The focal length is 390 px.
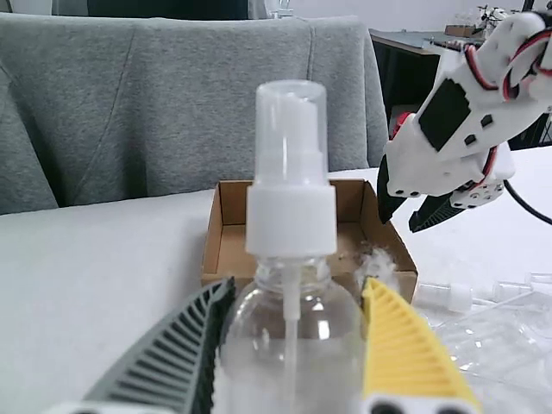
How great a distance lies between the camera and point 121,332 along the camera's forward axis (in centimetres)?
30.1

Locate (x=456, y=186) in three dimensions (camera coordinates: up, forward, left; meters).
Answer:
(0.014, 0.263, -0.121)

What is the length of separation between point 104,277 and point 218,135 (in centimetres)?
21.9

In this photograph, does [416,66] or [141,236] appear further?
[416,66]

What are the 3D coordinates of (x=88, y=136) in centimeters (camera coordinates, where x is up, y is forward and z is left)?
(8.5, 46.7, 22.4)

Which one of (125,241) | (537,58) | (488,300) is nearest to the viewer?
(537,58)

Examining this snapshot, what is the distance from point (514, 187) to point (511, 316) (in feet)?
0.819

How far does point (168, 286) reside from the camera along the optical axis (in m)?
0.346

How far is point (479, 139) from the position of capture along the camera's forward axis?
0.232 metres

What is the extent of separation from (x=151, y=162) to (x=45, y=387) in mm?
289

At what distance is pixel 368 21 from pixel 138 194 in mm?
1950

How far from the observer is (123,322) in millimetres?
310

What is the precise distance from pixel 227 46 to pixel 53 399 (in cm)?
37.4

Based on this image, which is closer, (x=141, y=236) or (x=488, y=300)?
(x=488, y=300)

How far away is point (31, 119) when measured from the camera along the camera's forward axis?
17.83 inches

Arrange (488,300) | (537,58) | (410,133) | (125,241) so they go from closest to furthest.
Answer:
(537,58) < (410,133) < (488,300) < (125,241)

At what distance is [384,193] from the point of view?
0.981ft

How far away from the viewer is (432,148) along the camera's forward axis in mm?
251

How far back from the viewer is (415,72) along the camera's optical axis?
1.916 m

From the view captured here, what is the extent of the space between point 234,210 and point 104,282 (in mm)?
156

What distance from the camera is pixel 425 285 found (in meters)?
0.342

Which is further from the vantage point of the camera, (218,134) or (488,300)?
(218,134)

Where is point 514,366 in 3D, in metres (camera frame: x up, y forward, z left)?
(-0.110, 0.270, -0.165)
